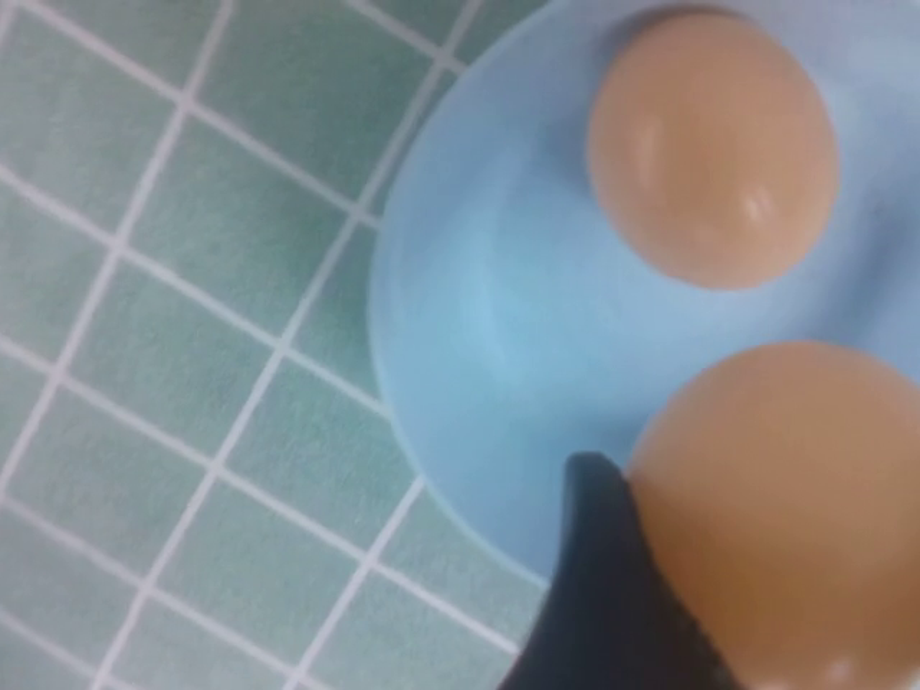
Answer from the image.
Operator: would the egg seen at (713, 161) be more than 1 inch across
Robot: yes
